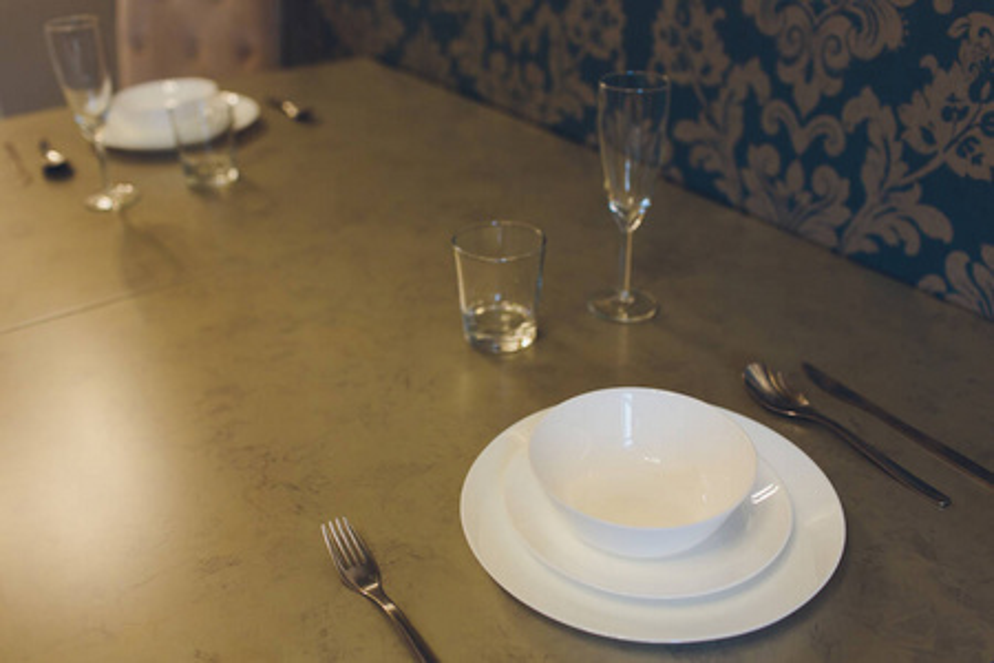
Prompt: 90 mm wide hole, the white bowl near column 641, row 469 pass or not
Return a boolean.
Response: false

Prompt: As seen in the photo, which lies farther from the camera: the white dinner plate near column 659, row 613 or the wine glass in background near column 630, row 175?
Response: The wine glass in background sits farther back.

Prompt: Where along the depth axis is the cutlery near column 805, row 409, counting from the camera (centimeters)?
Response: Close to 104.1 cm.

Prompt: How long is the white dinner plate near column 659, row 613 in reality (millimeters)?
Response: Estimated 236 mm.

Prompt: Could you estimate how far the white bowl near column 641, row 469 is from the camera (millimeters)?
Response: It's about 940 mm away.

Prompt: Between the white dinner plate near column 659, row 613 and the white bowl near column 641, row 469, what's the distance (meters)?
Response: 0.124 m or so.

